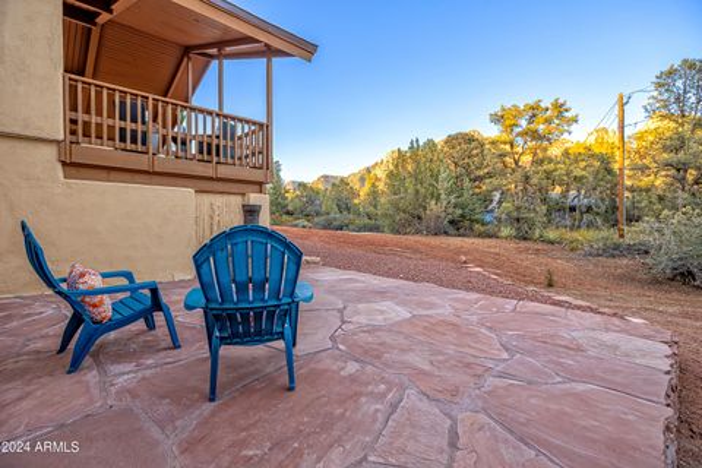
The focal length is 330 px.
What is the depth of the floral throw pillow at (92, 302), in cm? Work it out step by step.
Endpoints: (71, 266), (111, 317)
Actual size: about 40.2 cm
Size in pixels = sqrt((111 - 71)^2 + (317 - 266)^2) = 65 px
Distance from the camera = focal length * actual size / size in pixels = 330 * 40.2 / 65 = 204.1 cm
